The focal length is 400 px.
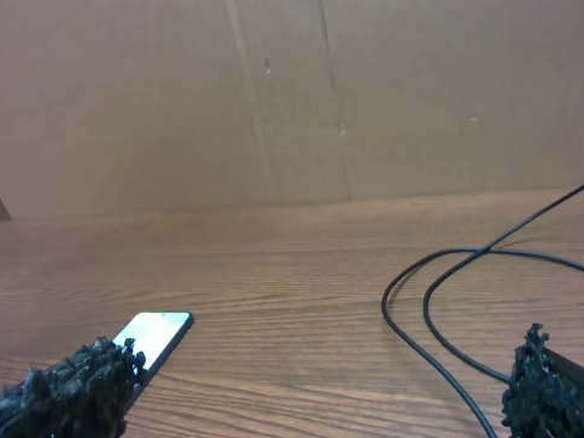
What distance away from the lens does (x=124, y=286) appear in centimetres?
55.2

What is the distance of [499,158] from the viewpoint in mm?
548

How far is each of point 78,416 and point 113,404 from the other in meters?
0.011

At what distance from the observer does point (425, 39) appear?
0.517 meters

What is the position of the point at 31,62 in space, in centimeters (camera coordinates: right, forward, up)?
(-47.2, 75.3, 28.5)

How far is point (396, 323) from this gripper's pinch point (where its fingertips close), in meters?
0.296

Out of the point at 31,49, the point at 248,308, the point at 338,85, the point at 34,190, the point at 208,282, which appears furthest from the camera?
the point at 34,190

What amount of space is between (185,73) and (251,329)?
1.474 feet

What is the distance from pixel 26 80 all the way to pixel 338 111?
601mm

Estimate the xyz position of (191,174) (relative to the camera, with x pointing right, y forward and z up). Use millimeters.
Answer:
(-182, 741, 81)

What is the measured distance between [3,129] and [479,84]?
90.8 cm

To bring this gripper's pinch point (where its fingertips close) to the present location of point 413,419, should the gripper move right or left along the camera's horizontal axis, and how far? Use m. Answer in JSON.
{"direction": "right", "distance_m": 0.079}

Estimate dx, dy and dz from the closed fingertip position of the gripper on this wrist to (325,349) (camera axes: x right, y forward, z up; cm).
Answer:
(2.3, 26.5, -8.5)

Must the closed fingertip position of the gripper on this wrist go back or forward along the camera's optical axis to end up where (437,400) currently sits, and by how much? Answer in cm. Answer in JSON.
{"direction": "forward", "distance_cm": 19.0}

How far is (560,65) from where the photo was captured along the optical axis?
0.475 meters

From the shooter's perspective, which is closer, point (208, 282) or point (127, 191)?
point (208, 282)

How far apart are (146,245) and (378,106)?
431 millimetres

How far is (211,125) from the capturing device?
26.94 inches

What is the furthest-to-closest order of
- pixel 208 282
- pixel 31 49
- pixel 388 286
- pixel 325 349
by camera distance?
pixel 31 49, pixel 208 282, pixel 388 286, pixel 325 349

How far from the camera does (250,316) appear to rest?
16.90 inches

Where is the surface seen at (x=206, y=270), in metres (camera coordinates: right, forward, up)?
(-0.114, 0.545, -0.070)

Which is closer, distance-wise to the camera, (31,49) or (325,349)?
(325,349)

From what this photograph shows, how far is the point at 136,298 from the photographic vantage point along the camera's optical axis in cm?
51.8

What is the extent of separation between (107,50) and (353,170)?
0.462 metres

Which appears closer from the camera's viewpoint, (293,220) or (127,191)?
(293,220)

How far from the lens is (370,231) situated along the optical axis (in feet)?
1.773

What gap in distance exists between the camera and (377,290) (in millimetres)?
420
